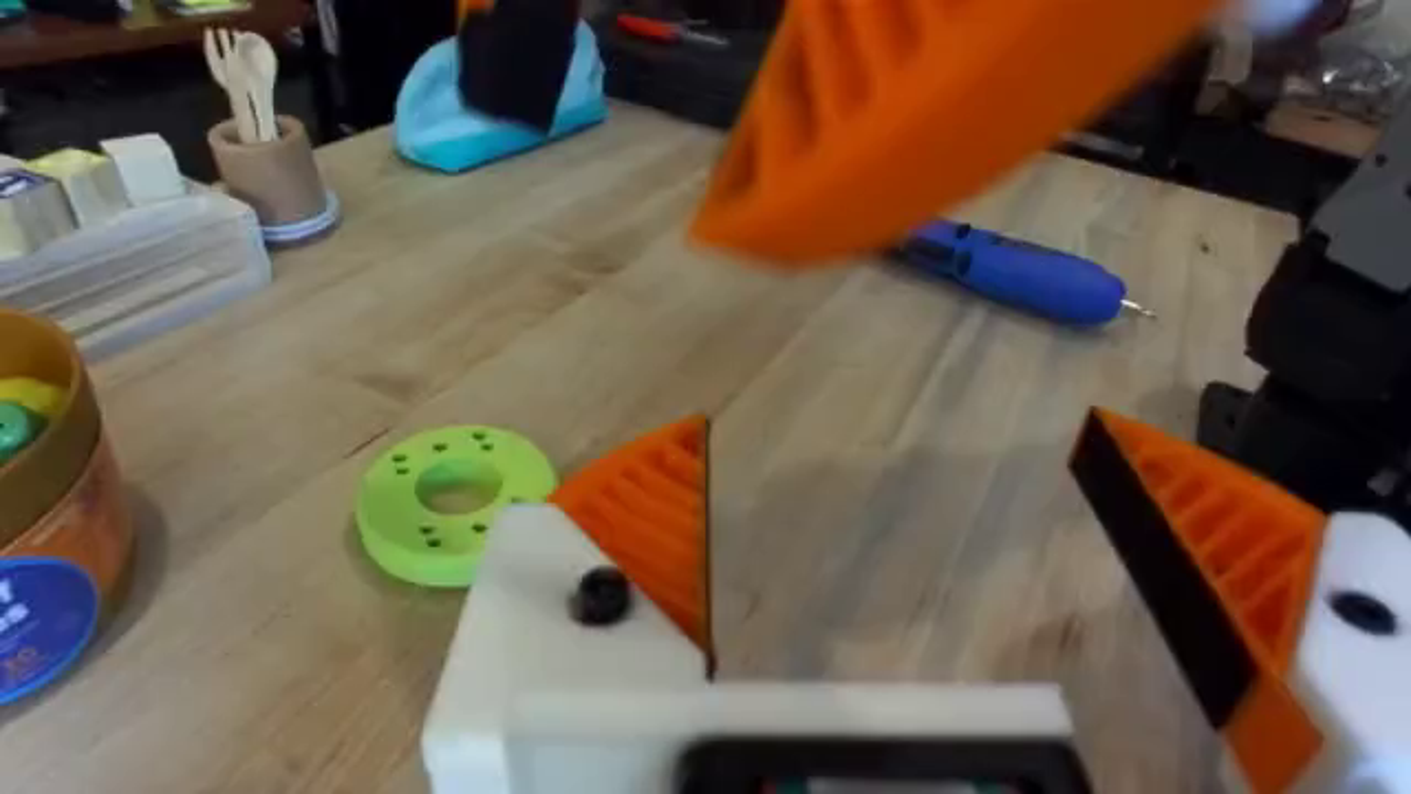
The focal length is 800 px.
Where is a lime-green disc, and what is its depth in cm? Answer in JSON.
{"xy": [444, 481], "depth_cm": 38.0}
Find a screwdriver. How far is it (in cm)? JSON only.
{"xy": [1030, 276], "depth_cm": 55.4}
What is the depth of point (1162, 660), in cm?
34.8
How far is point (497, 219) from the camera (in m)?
0.612
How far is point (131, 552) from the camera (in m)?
0.340
